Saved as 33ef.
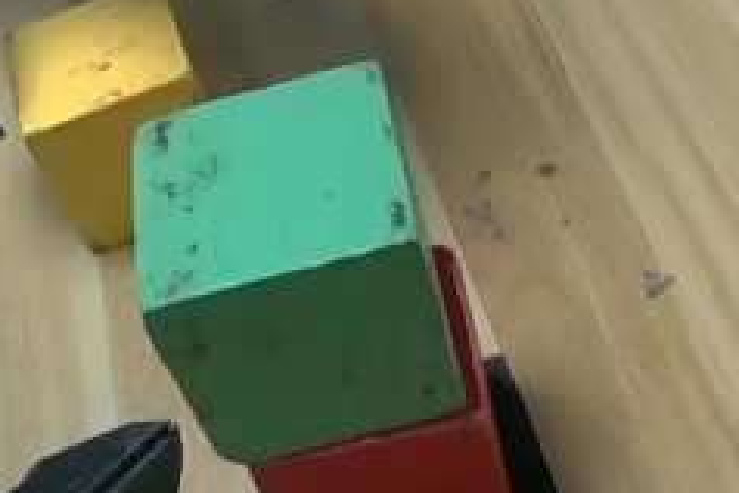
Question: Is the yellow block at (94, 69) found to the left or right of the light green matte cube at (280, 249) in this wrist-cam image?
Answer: left

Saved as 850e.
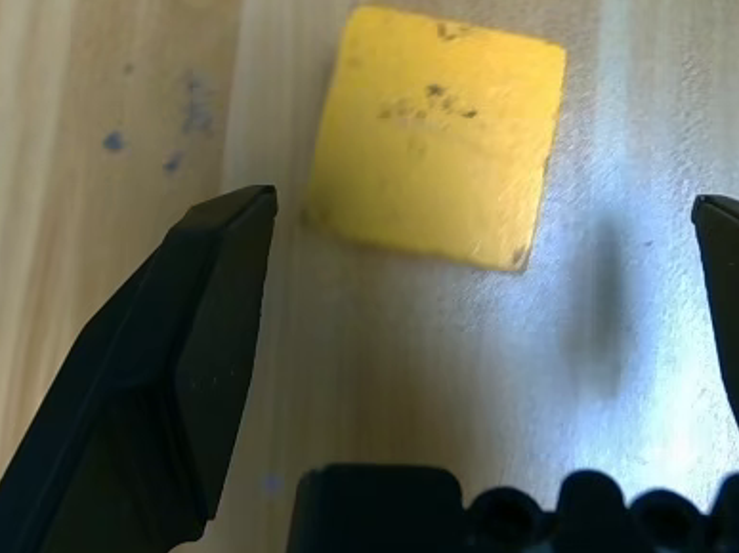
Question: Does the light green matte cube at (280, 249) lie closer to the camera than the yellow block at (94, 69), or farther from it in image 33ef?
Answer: closer

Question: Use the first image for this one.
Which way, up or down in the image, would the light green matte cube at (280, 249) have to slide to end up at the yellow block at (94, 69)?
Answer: up

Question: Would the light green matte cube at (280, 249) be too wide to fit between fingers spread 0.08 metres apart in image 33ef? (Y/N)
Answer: N

